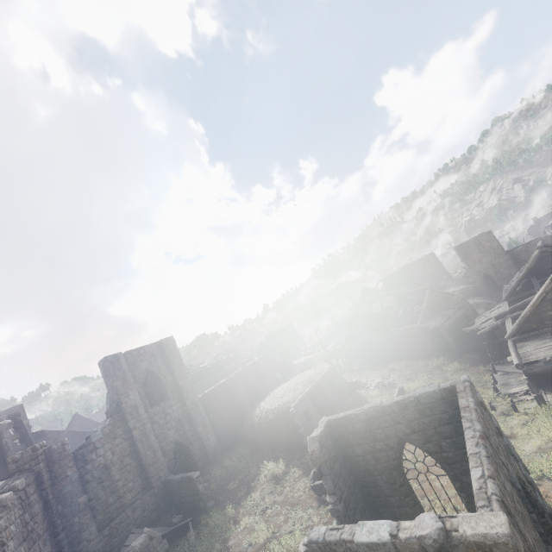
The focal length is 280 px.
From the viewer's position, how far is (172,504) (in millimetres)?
18500

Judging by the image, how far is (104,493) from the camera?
55.2 feet

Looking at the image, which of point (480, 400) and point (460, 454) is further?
point (460, 454)

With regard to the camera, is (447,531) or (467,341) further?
(467,341)

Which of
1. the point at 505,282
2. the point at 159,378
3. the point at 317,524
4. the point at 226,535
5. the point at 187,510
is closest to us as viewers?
the point at 317,524

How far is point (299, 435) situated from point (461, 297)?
26010 millimetres

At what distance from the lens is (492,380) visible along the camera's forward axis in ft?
68.2

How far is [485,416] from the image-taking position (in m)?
8.02

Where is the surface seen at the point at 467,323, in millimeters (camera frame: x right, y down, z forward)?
(21955, 5501, 31719)

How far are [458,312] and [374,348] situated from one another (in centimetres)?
1070

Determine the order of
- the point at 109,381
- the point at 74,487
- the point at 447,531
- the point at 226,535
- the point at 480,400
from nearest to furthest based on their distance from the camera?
the point at 447,531 < the point at 480,400 < the point at 226,535 < the point at 74,487 < the point at 109,381

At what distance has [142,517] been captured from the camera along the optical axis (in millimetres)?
17453

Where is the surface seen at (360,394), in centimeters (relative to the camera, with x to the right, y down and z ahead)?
(771, 1087, 2530)

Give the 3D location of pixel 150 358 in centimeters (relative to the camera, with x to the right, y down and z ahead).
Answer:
(-1049, 689, 2308)

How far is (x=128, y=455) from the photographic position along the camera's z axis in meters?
18.6

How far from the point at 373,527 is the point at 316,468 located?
5172 millimetres

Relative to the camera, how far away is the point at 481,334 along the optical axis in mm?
22688

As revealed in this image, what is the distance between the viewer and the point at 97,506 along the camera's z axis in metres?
16.3

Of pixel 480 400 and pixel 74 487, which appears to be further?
pixel 74 487

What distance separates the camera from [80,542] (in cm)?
1497

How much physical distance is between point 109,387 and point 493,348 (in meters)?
31.7

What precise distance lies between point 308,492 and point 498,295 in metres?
45.0

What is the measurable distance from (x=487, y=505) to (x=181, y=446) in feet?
73.2
